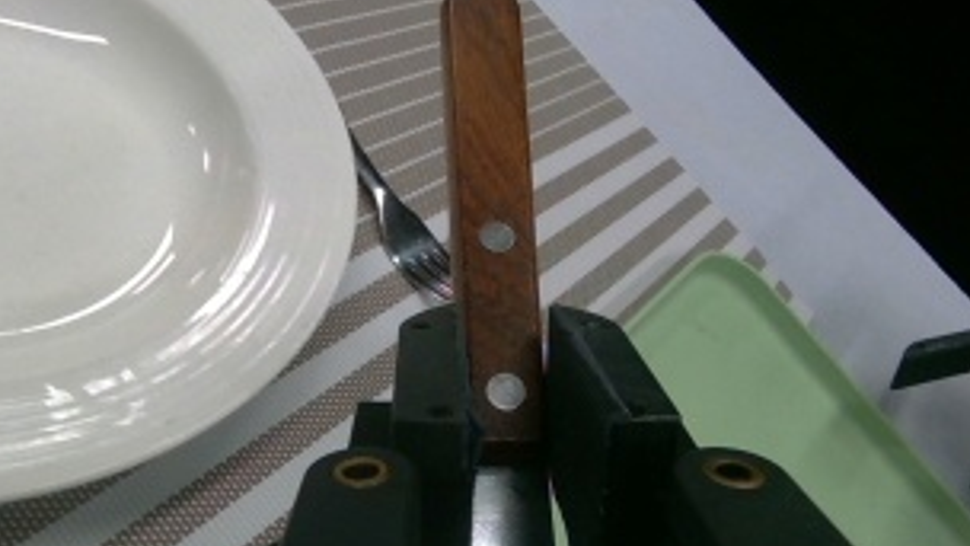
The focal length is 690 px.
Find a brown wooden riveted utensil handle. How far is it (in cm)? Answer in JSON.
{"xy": [483, 30], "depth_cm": 11.7}
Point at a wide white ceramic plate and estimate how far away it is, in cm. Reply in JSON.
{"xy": [55, 167], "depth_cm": 20.7}
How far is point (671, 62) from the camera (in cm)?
44.0
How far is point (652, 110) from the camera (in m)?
0.401
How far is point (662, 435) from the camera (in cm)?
7.6
